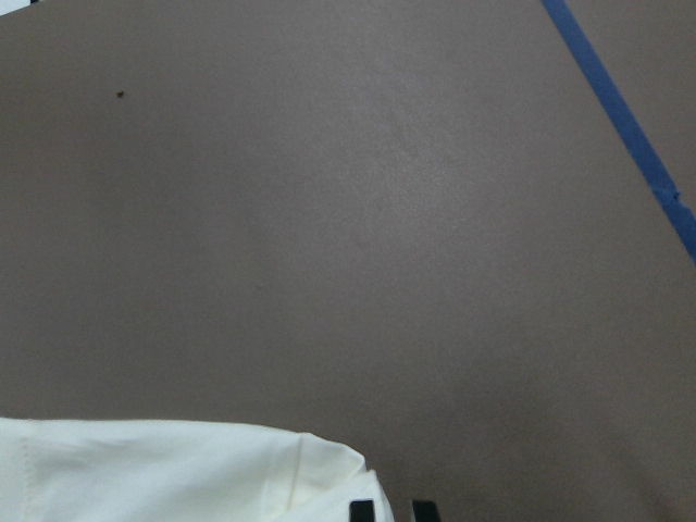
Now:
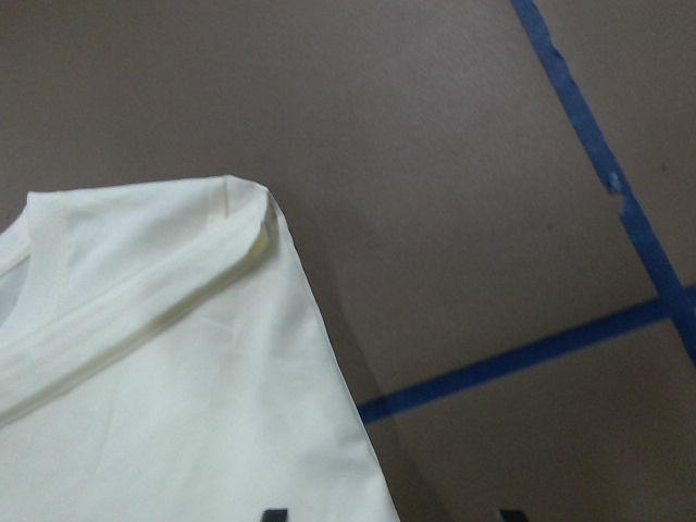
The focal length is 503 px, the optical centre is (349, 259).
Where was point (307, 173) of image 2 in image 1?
[419, 436]
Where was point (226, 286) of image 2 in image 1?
out of view
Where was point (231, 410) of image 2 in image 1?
out of view
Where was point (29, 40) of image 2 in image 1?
[7, 187]
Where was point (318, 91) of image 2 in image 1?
[431, 317]
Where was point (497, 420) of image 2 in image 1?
out of view
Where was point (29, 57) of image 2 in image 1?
[4, 210]
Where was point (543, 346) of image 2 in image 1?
out of view
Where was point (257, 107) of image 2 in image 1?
[343, 328]
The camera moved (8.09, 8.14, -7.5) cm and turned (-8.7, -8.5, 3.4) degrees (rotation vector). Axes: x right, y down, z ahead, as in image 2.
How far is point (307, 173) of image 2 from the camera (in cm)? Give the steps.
Same point in image 1: (419, 436)
Lens distortion: small
Corrected for the turn = (419, 436) rotated by (8.7, 8.5, -3.4) degrees = (501, 352)
Parallax in x = 501 - 307 = 194 px
Pixels from centre = 501 - 349 = 152 px
Depth = (focal length × move right - pixels from centre × move ahead) / parallax = (503 × 8.09 - 152 × (-7.5)) / 194 = (4069.27 - (-1140)) / 194 = 5209.27 / 194 = 26.9 cm
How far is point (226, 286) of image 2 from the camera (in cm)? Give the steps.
Same point in image 1: out of view, so can't triangulate
Depth ≈ 27.0 cm
